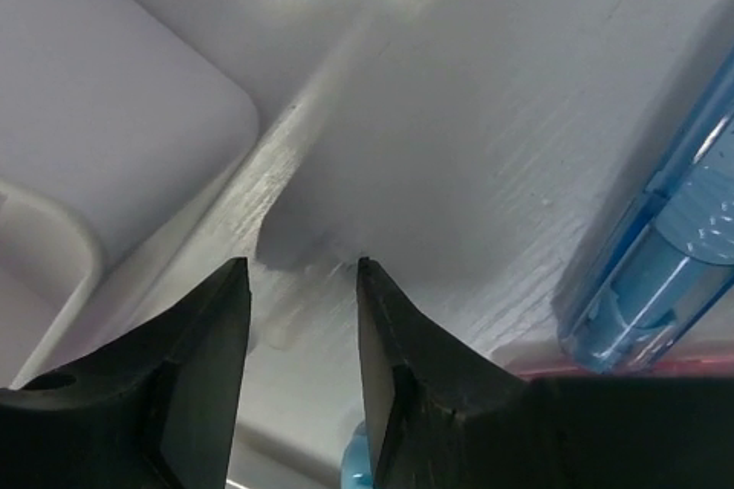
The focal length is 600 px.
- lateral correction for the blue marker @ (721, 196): right by 0.08 m
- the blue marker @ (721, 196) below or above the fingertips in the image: above
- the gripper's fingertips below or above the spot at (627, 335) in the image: above
